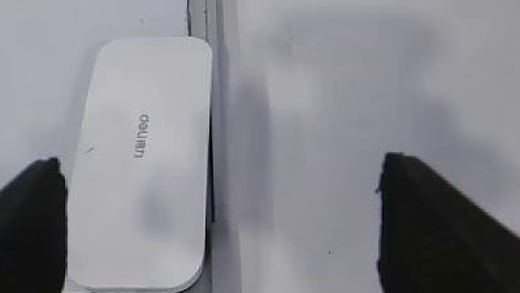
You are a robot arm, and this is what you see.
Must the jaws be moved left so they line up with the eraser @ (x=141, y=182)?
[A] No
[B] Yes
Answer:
[B] Yes
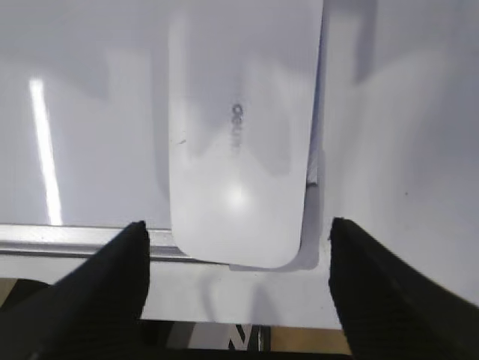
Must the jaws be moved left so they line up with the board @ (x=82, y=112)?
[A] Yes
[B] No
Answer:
[A] Yes
